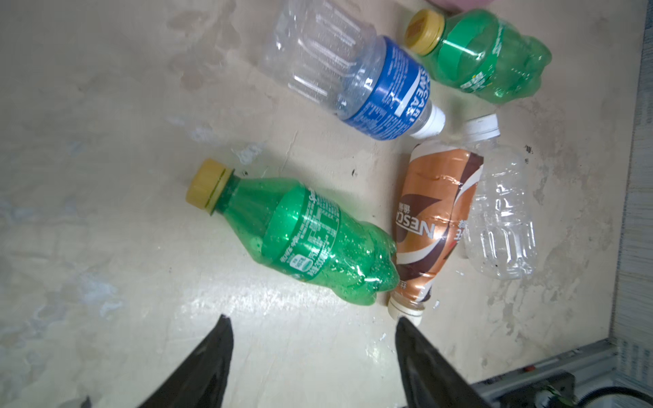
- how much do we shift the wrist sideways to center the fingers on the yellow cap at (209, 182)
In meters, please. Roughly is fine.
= left: 0.06
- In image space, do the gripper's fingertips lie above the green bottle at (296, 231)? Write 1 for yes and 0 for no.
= 0
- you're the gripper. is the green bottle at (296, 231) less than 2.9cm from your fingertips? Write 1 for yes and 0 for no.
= 0
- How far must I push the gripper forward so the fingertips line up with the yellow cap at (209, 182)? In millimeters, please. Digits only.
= 63
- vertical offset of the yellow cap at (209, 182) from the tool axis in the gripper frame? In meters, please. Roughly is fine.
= up: 0.04
